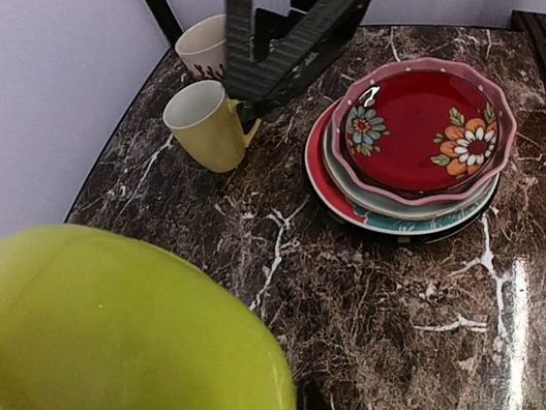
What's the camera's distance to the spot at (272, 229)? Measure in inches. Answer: The spot at (272, 229) sits about 15.5 inches away.
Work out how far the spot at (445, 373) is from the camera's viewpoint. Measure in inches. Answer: Looks like 10.3 inches.
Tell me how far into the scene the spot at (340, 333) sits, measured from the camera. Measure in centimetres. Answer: Its depth is about 31.2 centimetres.
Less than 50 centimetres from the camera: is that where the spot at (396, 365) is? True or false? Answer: true
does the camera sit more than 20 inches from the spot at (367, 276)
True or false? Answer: false
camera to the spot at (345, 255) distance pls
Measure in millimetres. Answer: Close to 353 millimetres.
